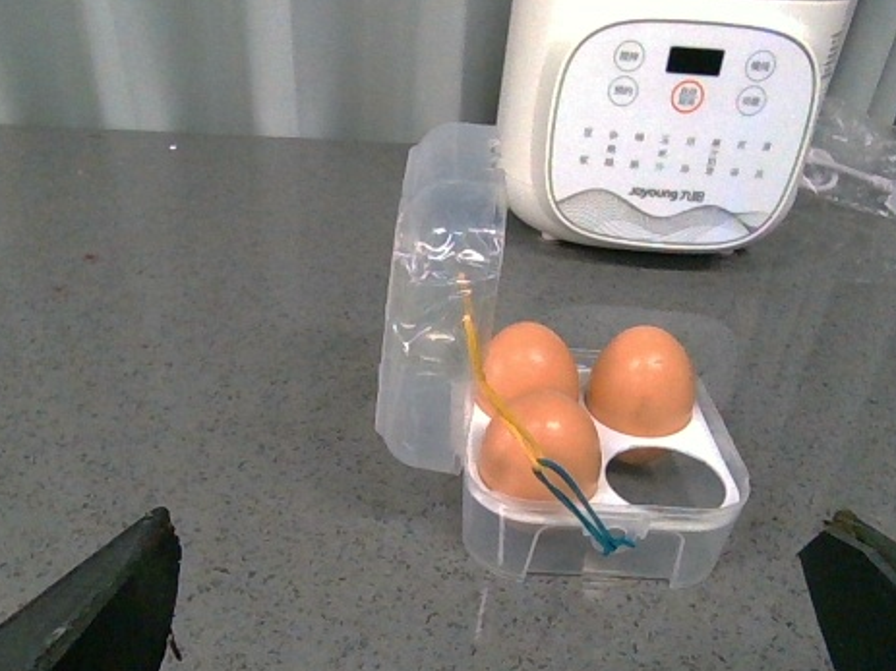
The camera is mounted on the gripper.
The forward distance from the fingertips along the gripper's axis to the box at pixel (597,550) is 125 millimeters.
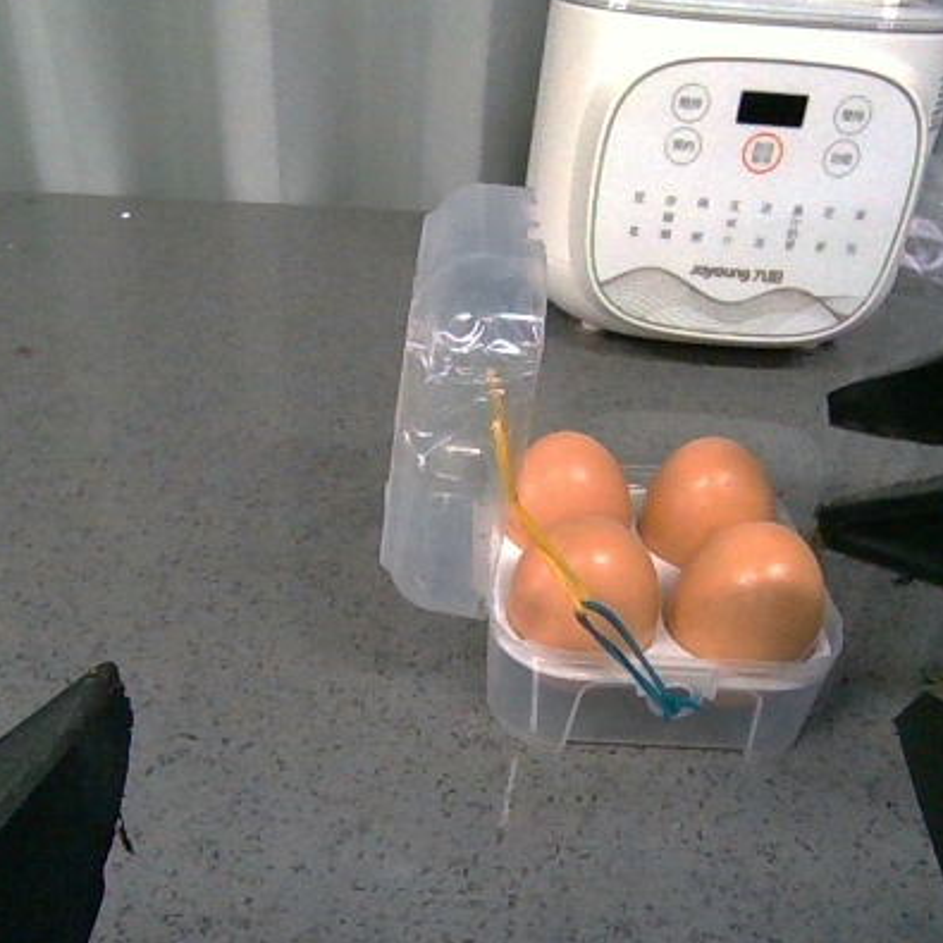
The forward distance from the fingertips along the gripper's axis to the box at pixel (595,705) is 126 millimeters.
